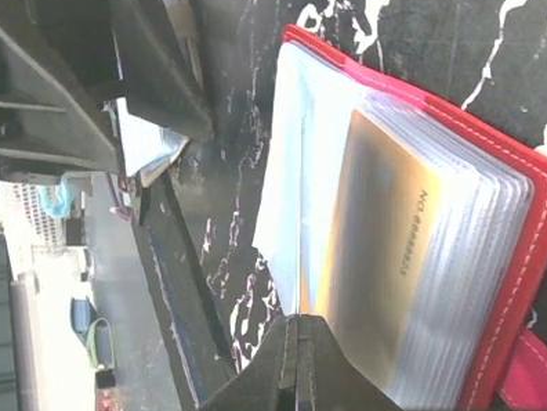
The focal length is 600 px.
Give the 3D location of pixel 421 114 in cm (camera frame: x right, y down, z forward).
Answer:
(4.2, -2.5, 16.9)

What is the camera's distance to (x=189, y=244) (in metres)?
0.467

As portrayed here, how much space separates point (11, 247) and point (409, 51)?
1.189 metres

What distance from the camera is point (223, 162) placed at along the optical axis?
0.354 m

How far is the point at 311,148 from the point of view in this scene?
0.212 m

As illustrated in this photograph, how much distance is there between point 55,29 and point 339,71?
0.495ft

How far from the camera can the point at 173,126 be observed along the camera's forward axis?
303mm

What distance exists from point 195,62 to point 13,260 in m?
0.986

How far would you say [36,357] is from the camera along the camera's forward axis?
2.559 metres

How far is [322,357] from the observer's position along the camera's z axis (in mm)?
107

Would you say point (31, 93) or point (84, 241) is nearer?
point (31, 93)

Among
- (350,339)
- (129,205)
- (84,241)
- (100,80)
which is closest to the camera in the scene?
(350,339)

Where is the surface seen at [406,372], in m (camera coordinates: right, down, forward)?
(0.037, 0.046, 0.159)

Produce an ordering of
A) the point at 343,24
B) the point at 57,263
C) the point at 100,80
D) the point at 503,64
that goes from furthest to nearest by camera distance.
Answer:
the point at 57,263
the point at 100,80
the point at 343,24
the point at 503,64

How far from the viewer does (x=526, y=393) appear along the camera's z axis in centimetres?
13.9

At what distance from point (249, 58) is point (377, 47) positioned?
118 mm

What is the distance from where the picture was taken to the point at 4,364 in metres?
2.518

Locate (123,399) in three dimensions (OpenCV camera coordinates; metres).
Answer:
(-0.217, 0.281, 0.862)

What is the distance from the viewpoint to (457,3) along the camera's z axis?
0.530 ft

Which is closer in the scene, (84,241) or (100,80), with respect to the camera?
(100,80)

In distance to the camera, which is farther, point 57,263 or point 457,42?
point 57,263

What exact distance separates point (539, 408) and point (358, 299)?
60 millimetres

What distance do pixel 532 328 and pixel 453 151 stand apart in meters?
0.047
